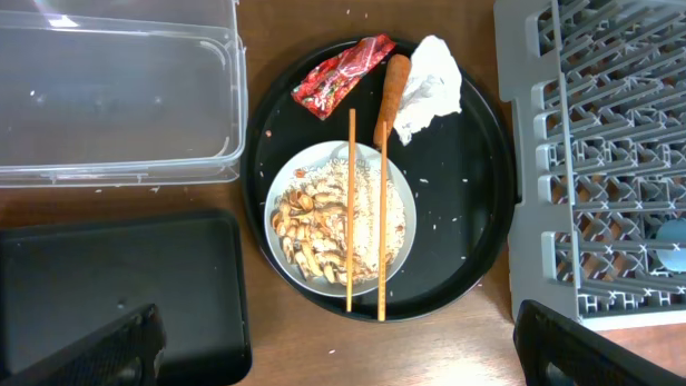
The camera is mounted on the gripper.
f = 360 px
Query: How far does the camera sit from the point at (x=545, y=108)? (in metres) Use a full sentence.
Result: The camera sees the point at (x=545, y=108) at a depth of 0.468 m.
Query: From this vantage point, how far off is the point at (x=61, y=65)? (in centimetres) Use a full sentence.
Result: Measured from the camera, the point at (x=61, y=65) is 40.3 cm away.
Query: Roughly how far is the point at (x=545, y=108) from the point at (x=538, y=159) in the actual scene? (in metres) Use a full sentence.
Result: The point at (x=545, y=108) and the point at (x=538, y=159) sit about 0.068 m from each other.
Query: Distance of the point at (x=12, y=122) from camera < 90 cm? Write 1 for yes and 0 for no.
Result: 1
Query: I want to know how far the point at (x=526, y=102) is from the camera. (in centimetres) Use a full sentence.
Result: The point at (x=526, y=102) is at a depth of 48.4 cm.
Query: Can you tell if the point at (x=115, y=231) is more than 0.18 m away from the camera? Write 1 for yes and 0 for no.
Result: 1
